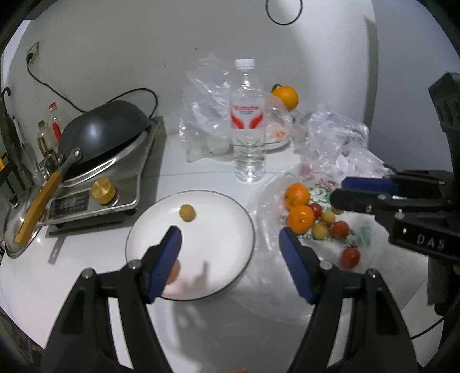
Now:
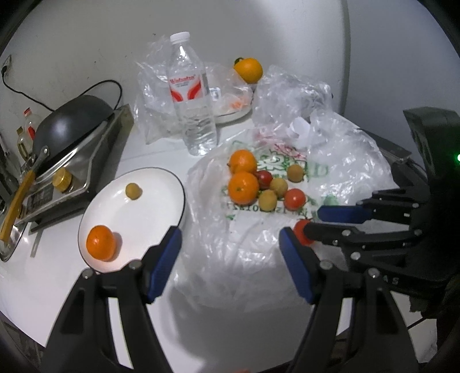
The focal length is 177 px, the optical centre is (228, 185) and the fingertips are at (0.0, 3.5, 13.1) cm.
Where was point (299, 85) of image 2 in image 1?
[345, 126]
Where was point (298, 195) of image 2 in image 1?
[343, 227]
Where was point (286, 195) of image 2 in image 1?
[334, 226]
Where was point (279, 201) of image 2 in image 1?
[327, 231]
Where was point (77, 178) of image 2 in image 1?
[122, 191]
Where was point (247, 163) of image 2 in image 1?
[304, 197]
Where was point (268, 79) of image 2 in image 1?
[318, 116]
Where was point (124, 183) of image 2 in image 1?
[177, 203]
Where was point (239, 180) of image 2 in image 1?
[300, 213]
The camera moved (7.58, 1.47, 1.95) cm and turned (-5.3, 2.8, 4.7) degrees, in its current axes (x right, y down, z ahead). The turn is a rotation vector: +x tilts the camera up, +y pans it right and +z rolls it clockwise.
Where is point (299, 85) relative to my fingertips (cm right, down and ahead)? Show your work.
In image 1: (345, 126)
Lens distortion: too large to triangulate
Depth by eye ≈ 24.5 cm
Right of the camera ≈ 11.9 cm
Down from the camera ≈ -16.8 cm
Offset = (right, down, depth) − fingertips = (11.9, -16.8, 24.5) − (0.0, 3.5, 13.1) = (11.9, -20.3, 11.4) cm
If I closed now, would that point be between the fingertips? no
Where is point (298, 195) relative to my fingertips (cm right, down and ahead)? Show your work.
In image 1: (343, 227)
Lens distortion: too large to triangulate
Depth by eye ≈ 20.2 cm
Right of the camera ≈ 8.4 cm
Down from the camera ≈ 1.3 cm
Offset = (right, down, depth) − fingertips = (8.4, 1.3, 20.2) − (0.0, 3.5, 13.1) = (8.4, -2.2, 7.1) cm
If I closed now, would that point be between the fingertips? no
